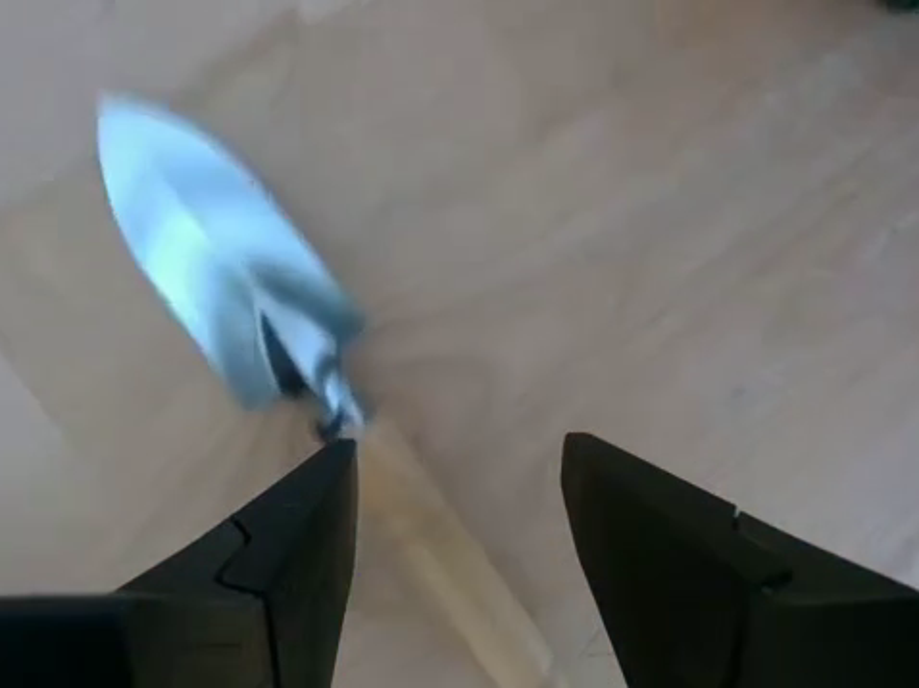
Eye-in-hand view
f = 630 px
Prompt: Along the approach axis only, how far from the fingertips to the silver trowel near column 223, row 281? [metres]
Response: 0.024m

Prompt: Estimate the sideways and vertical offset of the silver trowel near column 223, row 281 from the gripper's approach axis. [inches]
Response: 1.8in to the left; 1.0in up

